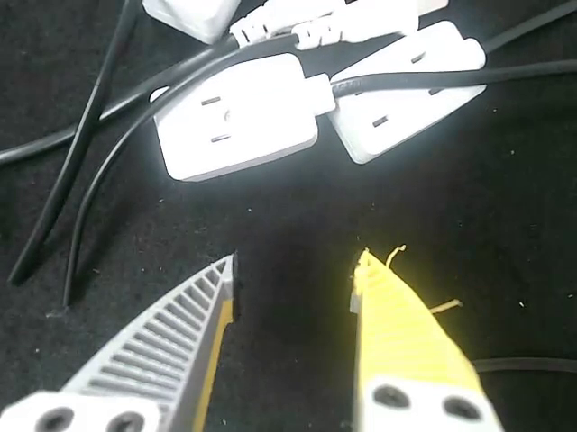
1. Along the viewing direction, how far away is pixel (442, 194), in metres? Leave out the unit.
0.156
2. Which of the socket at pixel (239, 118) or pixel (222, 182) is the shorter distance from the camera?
socket at pixel (239, 118)
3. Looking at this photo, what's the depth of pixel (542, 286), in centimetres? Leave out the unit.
15.5
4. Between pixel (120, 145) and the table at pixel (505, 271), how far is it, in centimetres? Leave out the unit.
14.4
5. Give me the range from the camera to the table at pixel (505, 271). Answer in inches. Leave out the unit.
6.1
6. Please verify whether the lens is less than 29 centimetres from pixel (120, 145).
yes
